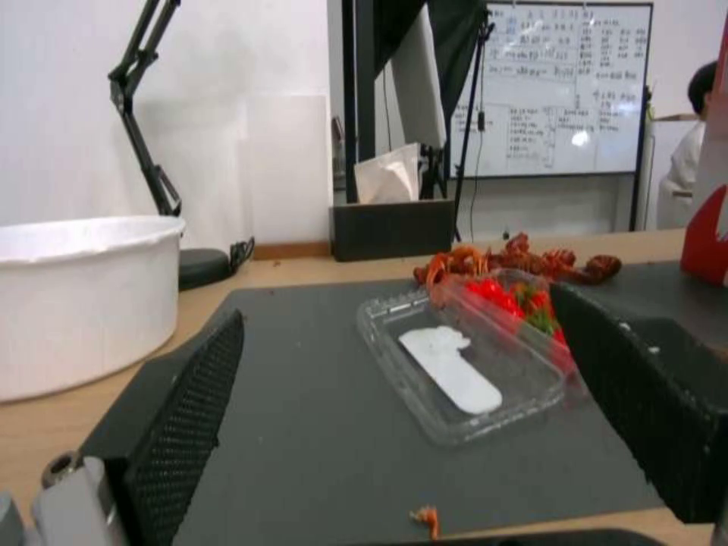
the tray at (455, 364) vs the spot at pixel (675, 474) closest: the spot at pixel (675, 474)
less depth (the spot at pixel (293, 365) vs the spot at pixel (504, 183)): the spot at pixel (293, 365)
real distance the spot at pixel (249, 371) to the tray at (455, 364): 17.5 cm
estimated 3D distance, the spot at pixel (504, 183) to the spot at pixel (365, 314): 275.2 cm
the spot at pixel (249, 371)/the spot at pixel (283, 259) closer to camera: the spot at pixel (249, 371)
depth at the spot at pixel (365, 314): 38.8 cm
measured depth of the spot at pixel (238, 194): 73.7 cm
